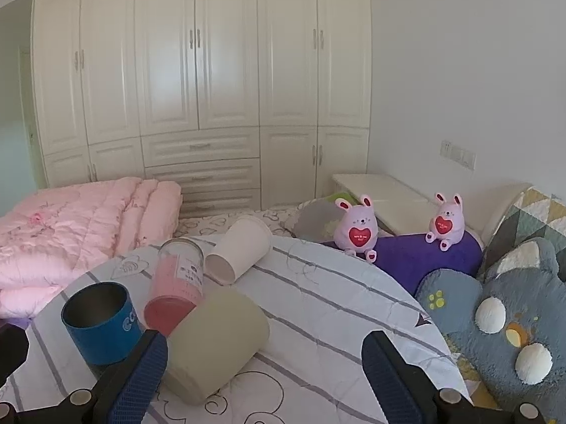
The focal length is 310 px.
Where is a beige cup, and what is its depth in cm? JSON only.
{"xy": [217, 345], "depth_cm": 25.4}
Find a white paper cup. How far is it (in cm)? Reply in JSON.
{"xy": [240, 249], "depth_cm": 41.7}
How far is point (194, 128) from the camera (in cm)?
179.8
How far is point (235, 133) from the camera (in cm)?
185.0
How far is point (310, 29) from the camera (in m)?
1.55
